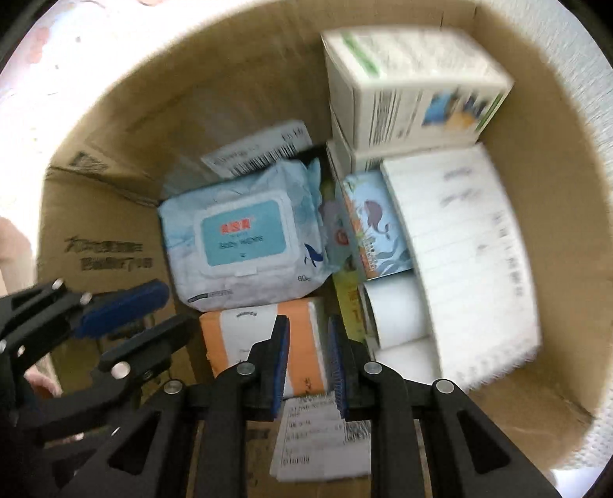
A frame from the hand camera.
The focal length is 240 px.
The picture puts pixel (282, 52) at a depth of 9.3 cm.
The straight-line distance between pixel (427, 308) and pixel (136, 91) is 19.8 cm.
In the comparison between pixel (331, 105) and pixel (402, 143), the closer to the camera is pixel (402, 143).
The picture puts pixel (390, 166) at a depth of 12.6 cm.
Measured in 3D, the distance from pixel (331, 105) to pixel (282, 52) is 5.3 cm.
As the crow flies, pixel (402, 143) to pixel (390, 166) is 1.6 cm.
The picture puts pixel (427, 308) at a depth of 11.6 cm.
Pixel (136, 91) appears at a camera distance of 8.4 cm.
